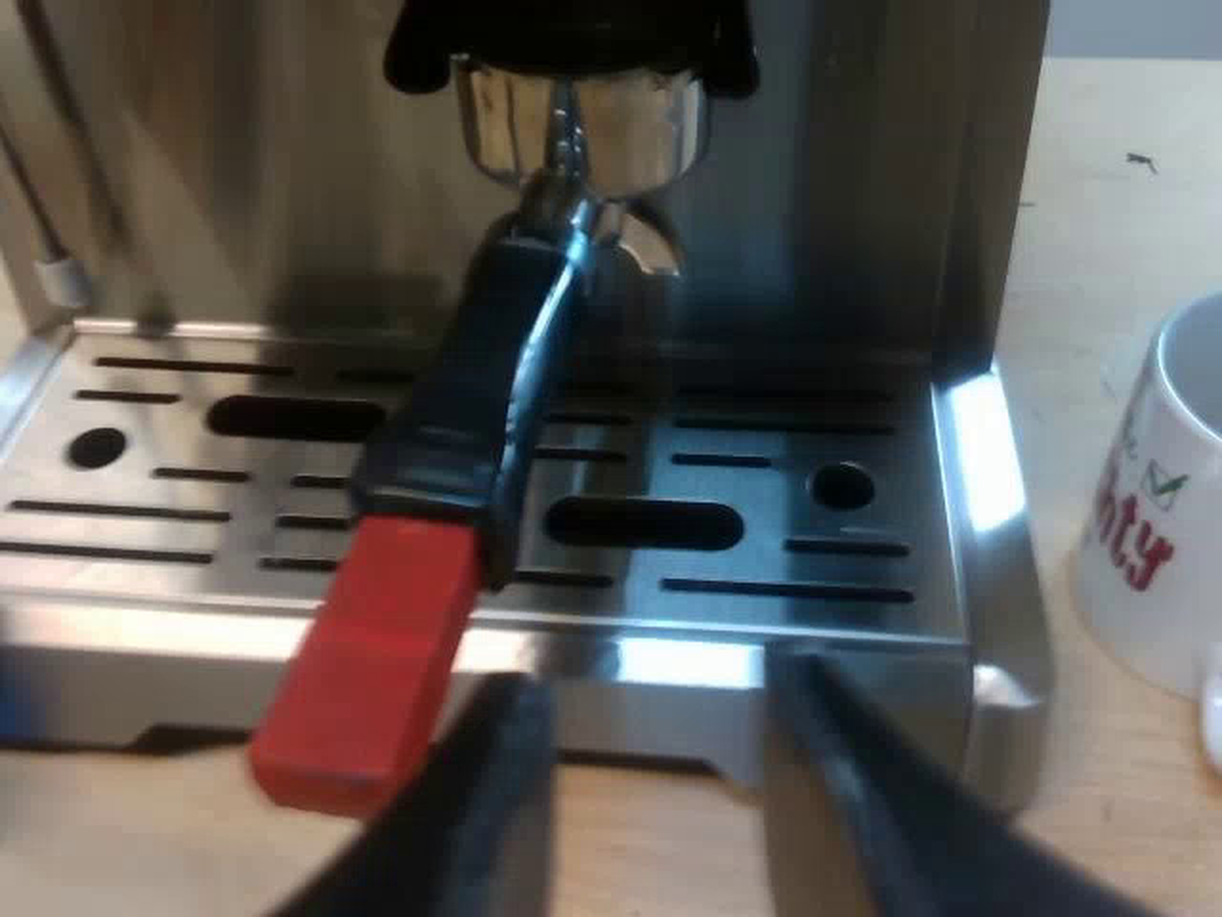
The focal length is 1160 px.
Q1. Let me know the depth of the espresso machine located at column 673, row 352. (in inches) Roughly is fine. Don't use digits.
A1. fifteen inches

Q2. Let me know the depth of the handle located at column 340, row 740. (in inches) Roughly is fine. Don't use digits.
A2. six inches

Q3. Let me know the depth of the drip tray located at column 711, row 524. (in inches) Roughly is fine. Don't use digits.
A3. thirteen inches

